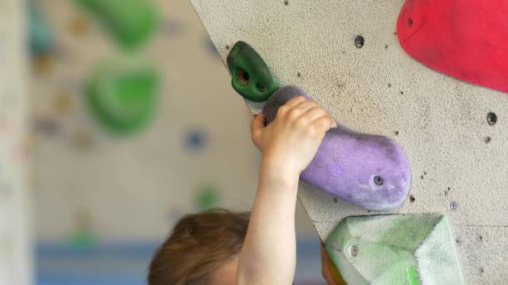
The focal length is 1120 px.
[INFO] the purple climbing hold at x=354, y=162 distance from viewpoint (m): 1.225
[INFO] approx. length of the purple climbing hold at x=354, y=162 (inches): 7.3
